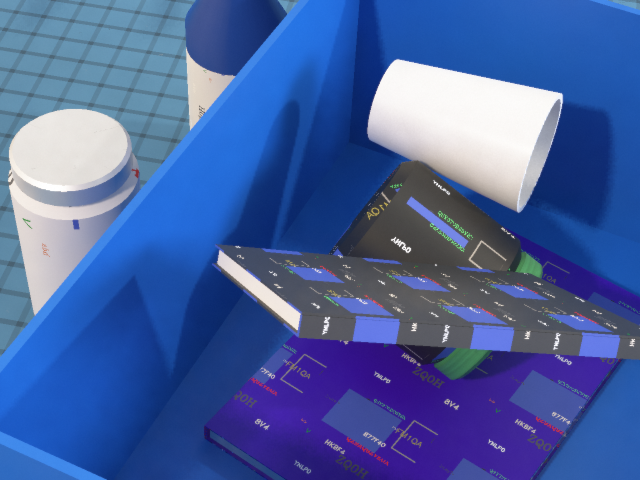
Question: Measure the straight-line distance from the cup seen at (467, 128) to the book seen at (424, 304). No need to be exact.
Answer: ~16 centimetres

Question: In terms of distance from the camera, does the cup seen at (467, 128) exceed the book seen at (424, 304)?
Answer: Yes

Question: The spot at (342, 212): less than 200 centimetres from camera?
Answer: Yes

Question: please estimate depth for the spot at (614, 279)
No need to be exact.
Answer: ~79 centimetres

